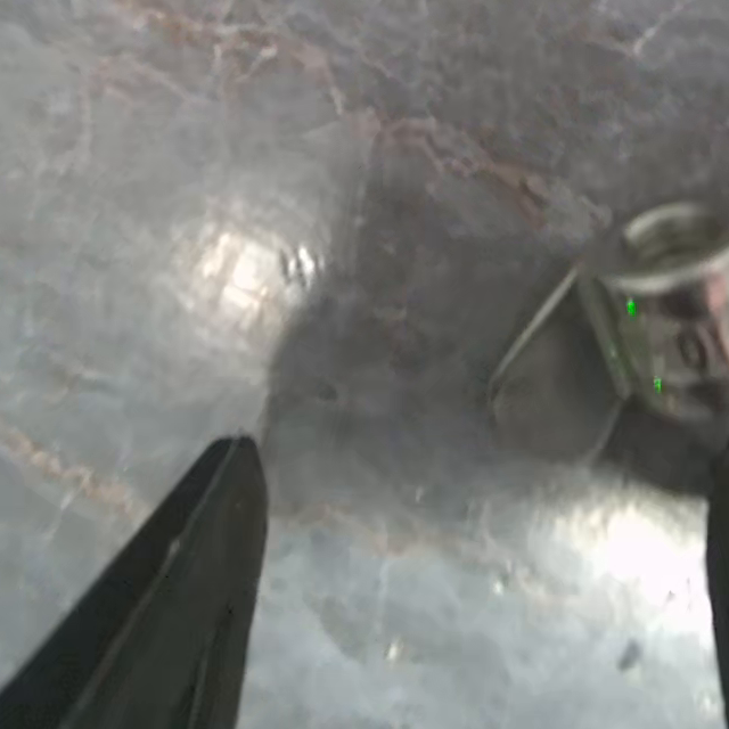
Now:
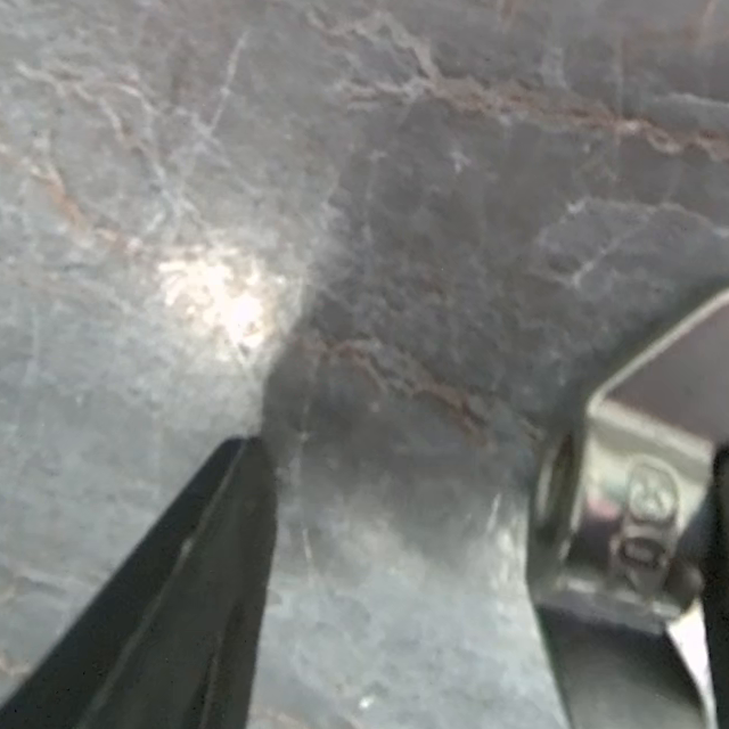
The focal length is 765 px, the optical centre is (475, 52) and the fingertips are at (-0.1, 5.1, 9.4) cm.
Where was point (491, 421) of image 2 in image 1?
[550, 201]
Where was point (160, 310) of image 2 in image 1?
[212, 92]
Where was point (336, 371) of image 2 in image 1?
[391, 152]
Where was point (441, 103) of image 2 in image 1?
out of view
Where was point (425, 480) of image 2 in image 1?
[483, 263]
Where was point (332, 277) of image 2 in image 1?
[386, 53]
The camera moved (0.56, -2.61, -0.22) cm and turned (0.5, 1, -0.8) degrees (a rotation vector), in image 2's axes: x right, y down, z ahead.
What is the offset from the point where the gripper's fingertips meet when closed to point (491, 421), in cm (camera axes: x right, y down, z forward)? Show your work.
In image 1: (550, 201)
Lens distortion: small
Corrected for the turn = (550, 201) rotated by (-0.5, -1, 0.8) degrees = (535, 209)
Parallax in y = 209 - 421 = -212 px
Pixels from centre = 209 - 52 = 157 px
Depth = (focal length * move down - pixels from centre * move ahead) / parallax = (765 * (-2.61) - 157 * (-0.22)) / (-212) = (-1996.65 - (-34.54)) / (-212) = -1962.11 / (-212) = 9.3 cm
Right of the camera ~ 0.2 cm
Down from the camera ~ 4.2 cm
Offset = (right, down, depth) - fingertips = (0.2, 4.2, 9.3) - (-0.1, 5.1, 9.4) = (0.3, -0.9, -0.1) cm
Between the fingers? yes
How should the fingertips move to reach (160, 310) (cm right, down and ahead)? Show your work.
In image 1: (212, 92)
Lens distortion: small
Corrected for the turn = (212, 92) rotated by (-0.5, -1, 0.8) degrees = (196, 95)
Parallax in y = 95 - 310 = -215 px
Pixels from centre = 95 - 52 = 43 px
Depth = (focal length * move down - pixels from centre * move ahead) / parallax = (765 * (-2.61) - 43 * (-0.22)) / (-215) = (-1996.65 - (-9.46)) / (-215) = -1987.19 / (-215) = 9.2 cm
Right of the camera ~ -3.8 cm
Down from the camera ~ 2.9 cm
Offset = (right, down, depth) - fingertips = (-3.8, 2.9, 9.2) - (-0.1, 5.1, 9.4) = (-3.7, -2.2, -0.2) cm
Between the fingers? no
